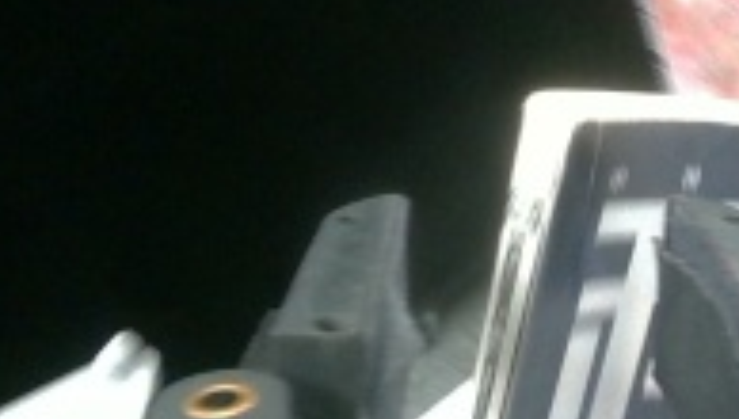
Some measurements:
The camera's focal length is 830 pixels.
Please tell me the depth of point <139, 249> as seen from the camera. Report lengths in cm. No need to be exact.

The distance from the camera to point <139, 249> is 107 centimeters.

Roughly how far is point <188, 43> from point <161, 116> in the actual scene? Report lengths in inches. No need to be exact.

The Euclidean distance from point <188, 43> to point <161, 116> measures 4 inches.

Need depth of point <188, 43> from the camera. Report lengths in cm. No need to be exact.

From the viewpoint of this photo, point <188, 43> is 103 centimeters away.

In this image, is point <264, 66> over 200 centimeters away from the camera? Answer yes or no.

no

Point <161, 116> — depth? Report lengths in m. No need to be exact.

In this image, the depth of point <161, 116> is roughly 1.04 meters.

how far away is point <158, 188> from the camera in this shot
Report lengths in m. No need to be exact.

The z-distance from the camera to point <158, 188> is 1.06 meters.

